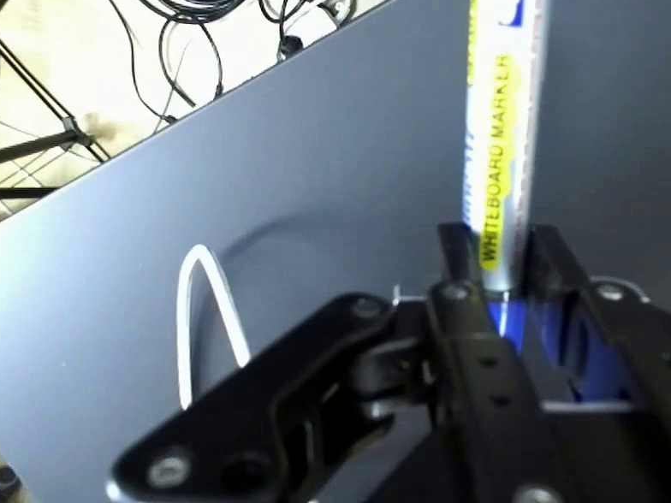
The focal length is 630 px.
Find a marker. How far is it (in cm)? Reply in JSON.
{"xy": [509, 118], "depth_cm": 14.8}
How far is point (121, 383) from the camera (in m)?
0.34
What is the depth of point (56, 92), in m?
1.36
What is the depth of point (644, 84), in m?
0.26
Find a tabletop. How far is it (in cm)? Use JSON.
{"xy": [349, 134], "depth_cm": 28.3}
